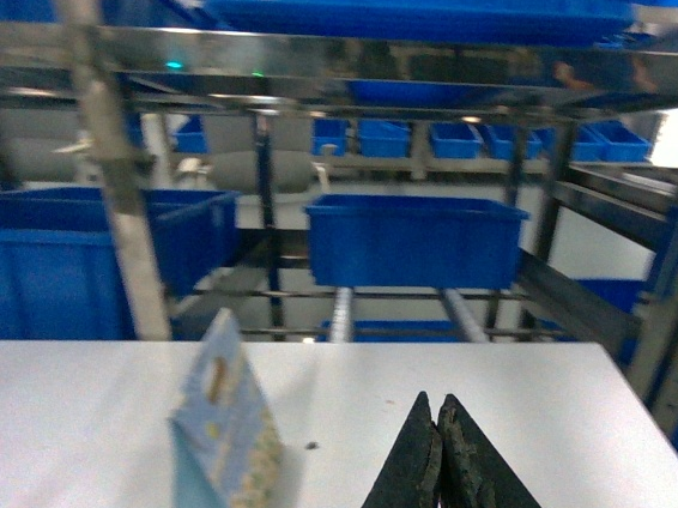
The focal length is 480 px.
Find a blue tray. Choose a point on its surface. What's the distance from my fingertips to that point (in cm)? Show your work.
Where the fingertips would meet: pixel (437, 405), depth ≈ 10.1 cm
Blue tray: pixel (368, 241), depth ≈ 98.7 cm
Ahead = object depth - fingertip depth = 98.7 - 10.1 = 88.6 cm
Right of the fingertips ≈ -6.4 cm
Down from the fingertips ≈ -13.7 cm
Total distance = sqrt(ahead^2 + right^2 + down^2) = sqrt(88.6^2 + (-6.4)^2 + (-13.7)^2) = 89.9 cm
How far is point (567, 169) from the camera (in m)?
1.134
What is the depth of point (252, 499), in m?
0.357
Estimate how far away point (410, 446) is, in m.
0.081
